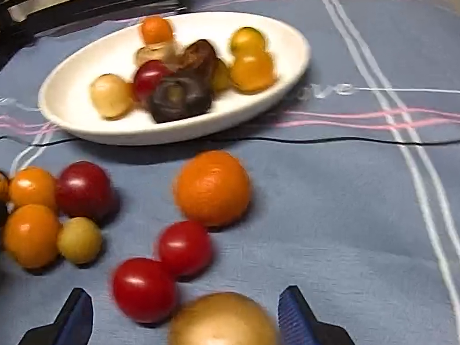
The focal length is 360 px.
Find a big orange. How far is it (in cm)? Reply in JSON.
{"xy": [213, 184], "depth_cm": 18.8}
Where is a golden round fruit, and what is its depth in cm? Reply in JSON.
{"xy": [223, 341], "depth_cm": 12.7}
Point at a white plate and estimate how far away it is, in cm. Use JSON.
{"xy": [65, 102], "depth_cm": 32.7}
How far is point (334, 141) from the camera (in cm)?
23.0
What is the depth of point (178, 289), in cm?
18.1
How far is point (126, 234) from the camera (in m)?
0.215
